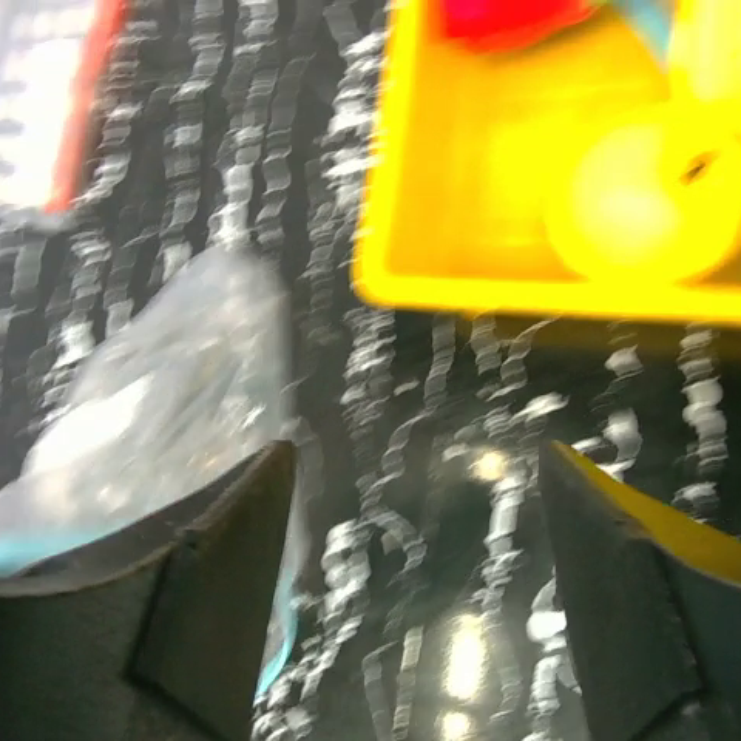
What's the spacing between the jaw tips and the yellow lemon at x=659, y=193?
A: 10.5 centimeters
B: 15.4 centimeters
B
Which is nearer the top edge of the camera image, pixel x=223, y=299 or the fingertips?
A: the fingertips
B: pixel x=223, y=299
B
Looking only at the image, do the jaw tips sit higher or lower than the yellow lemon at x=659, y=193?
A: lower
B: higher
A
